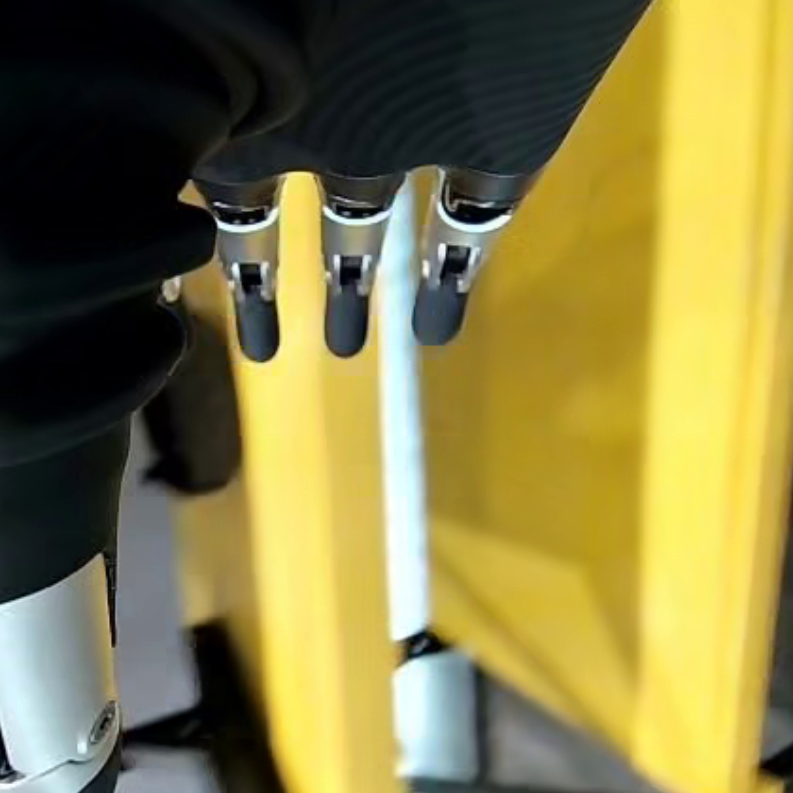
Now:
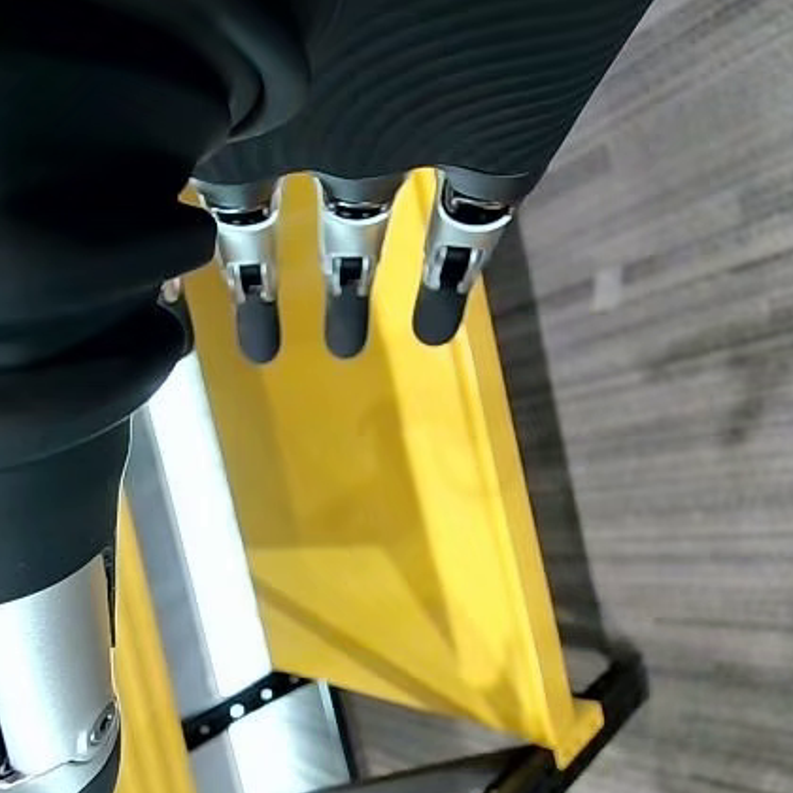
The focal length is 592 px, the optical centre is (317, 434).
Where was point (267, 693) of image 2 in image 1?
[416, 649]
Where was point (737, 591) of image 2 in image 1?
out of view
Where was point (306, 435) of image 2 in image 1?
[516, 429]
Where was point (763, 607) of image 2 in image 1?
out of view
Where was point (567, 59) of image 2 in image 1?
on the gripper
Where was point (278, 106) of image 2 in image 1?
on the gripper
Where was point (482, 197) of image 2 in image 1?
on the gripper
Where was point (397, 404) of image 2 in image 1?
[636, 438]
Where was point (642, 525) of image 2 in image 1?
out of view
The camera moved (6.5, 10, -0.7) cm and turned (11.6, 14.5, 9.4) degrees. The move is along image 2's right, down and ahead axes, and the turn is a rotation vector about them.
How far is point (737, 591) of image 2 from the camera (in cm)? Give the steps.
Same point in image 1: out of view, so can't triangulate
Depth ~ 51.8 cm
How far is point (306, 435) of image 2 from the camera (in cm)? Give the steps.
Same point in image 1: (516, 429)
Lens distortion: small
With the camera's turn undone = (516, 429) rotated by (-11.6, -14.5, -9.4) degrees = (367, 528)
Disparity in y = 528 - 435 = 93 px
Pixels from centre = 528 - 434 = 94 px
Depth = (focal length * move down - pixels from centre * move ahead) / disparity = (592 * 10 - 94 * (-0.7)) / 93 = (5920 - (-65.8)) / 93 = 5985.8 / 93 = 64.4 cm
